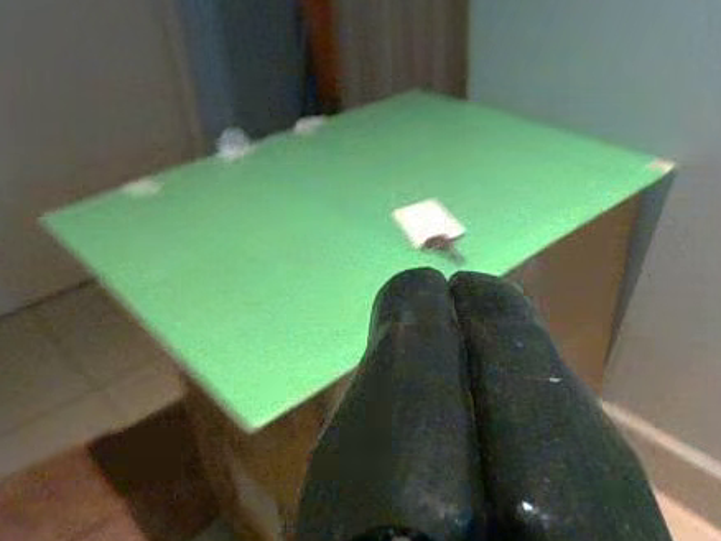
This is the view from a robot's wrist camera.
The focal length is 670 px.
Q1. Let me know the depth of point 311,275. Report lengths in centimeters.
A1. 61.4 cm

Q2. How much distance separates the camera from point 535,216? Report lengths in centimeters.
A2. 67.7 cm

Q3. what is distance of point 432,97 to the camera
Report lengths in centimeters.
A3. 96.7 cm

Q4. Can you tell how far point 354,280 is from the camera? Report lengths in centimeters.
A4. 60.4 cm

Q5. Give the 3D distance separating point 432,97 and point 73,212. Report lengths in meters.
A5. 0.507 m

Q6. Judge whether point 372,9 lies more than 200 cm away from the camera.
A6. nope

